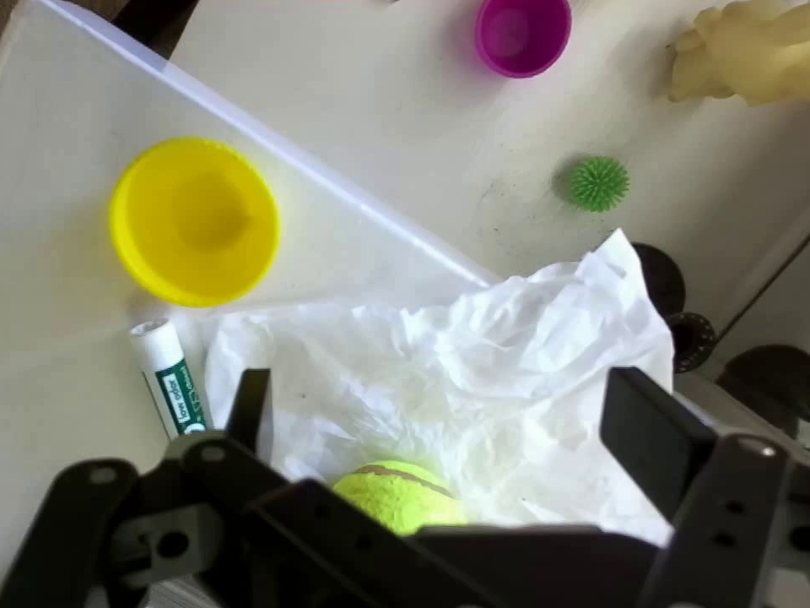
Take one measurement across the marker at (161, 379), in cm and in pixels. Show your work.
Actual size ≈ 1.8 cm
Endpoints: (147, 385), (189, 370)
Apparent size = sqrt((189 - 147)^2 + (385 - 370)^2) = 45 px
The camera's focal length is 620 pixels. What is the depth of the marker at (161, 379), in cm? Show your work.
Depth = focal length * actual size / apparent size = 620 * 1.8 / 45 = 24.8 cm
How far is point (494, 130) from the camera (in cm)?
44.2
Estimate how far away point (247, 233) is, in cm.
24.2
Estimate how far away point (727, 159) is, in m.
0.447
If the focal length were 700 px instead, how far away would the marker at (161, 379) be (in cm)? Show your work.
Depth = focal length * actual size / apparent size = 700 * 1.8 / 45 = 28.0 cm
